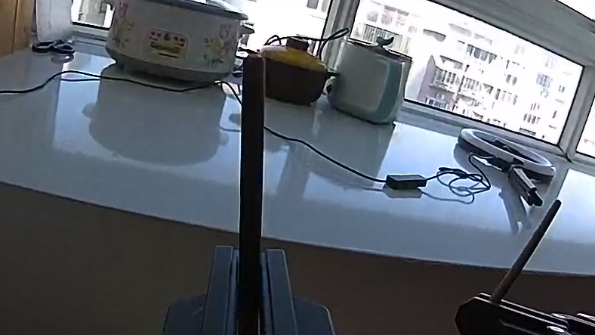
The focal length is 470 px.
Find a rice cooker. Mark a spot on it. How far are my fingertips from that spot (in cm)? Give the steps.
Where the fingertips would meet: pixel (243, 268), depth ≈ 13.1 cm
Rice cooker: pixel (186, 36), depth ≈ 79.1 cm
Forward = object depth - fingertip depth = 79.1 - 13.1 = 66.0 cm
Right of the fingertips ≈ -9.9 cm
Down from the fingertips ≈ -22.5 cm
Straight-line distance = √(forward² + right² + down²) = √(66.0² + (-9.9)² + (-22.5)²) = 70.4 cm
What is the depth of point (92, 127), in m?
0.536
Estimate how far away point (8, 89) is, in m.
0.589
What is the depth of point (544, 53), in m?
1.189
